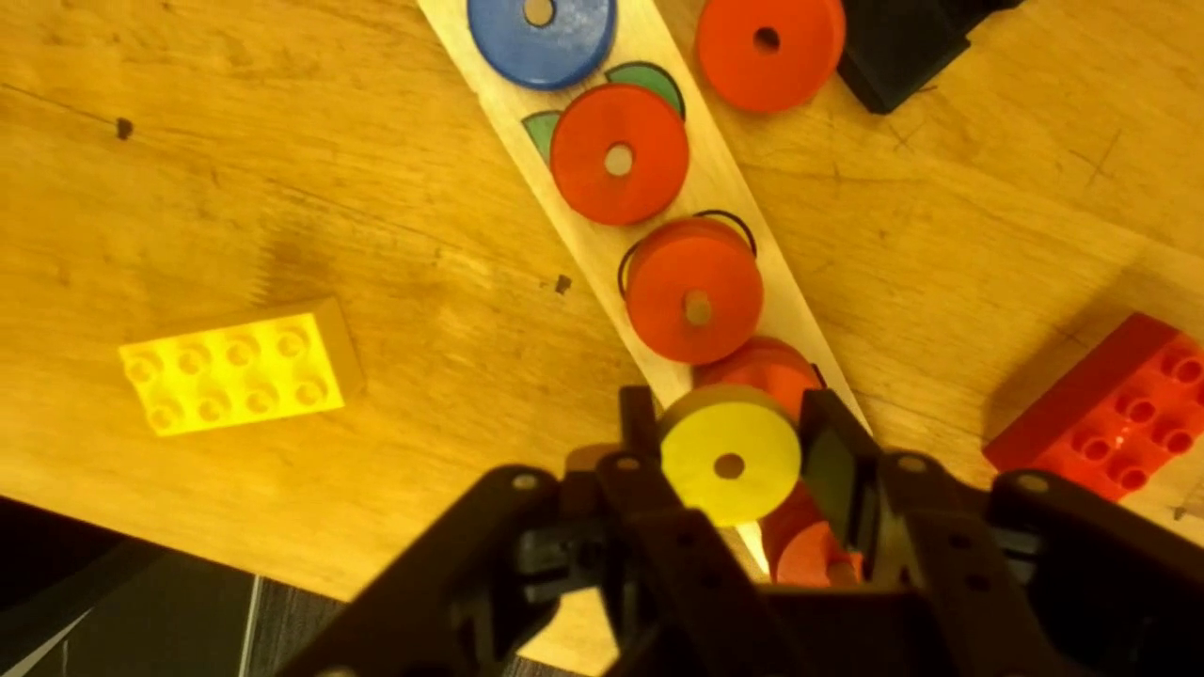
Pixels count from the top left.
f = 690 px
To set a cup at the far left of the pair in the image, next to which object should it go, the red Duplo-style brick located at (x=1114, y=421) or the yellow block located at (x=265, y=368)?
the yellow block
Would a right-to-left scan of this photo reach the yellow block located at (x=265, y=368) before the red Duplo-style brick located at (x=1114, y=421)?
no
